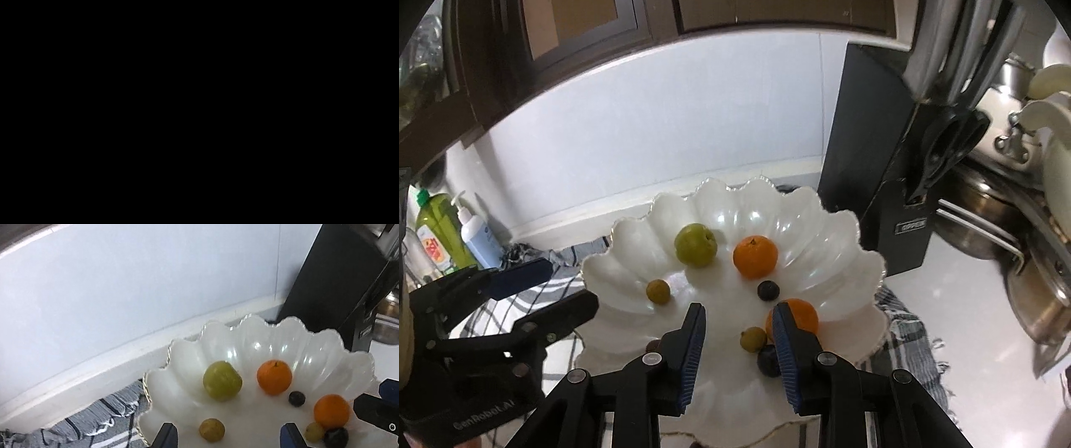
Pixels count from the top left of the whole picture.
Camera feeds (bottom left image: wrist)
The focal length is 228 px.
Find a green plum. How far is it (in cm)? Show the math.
Position in the image: (222, 381)
Opposite edges: (207, 366), (234, 396)
Apparent span = √((234 - 207)² + (396 - 366)²) = 40 px
Actual span ≈ 5.0 cm
Depth = focal length · actual span / apparent span = 228 · 5.0 / 40 = 28.5 cm
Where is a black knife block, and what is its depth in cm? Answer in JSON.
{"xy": [334, 284], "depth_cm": 27.5}
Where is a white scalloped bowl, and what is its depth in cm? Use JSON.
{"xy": [349, 359], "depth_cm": 27.9}
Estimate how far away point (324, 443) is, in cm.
23.5
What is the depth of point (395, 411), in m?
0.11
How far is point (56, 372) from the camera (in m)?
0.26
